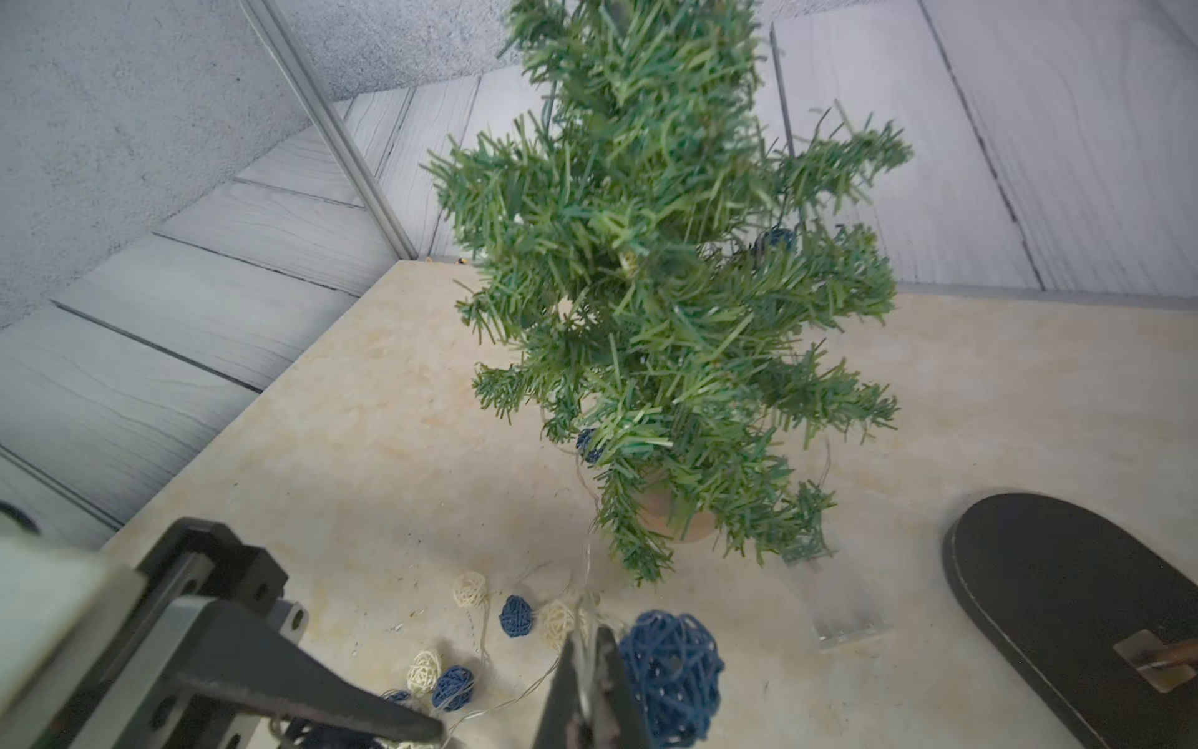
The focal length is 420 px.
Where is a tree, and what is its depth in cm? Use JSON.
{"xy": [663, 256], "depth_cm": 14.9}
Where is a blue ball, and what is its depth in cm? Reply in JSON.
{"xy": [455, 685], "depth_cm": 32.3}
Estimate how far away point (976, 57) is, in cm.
36.5
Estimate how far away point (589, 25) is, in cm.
14.9
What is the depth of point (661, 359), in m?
0.171
